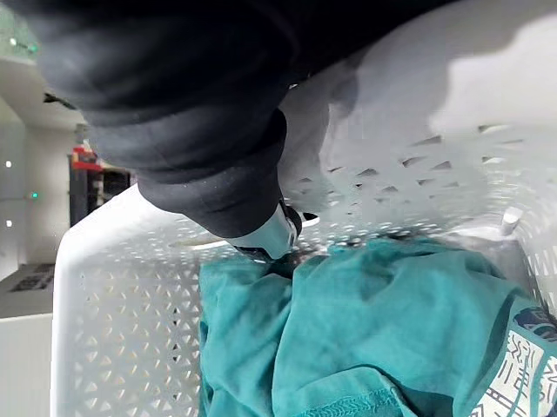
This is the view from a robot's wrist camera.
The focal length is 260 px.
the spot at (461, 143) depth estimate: 7.6 centimetres.
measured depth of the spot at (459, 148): 7.8 centimetres.
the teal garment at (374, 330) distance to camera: 14.8 centimetres.
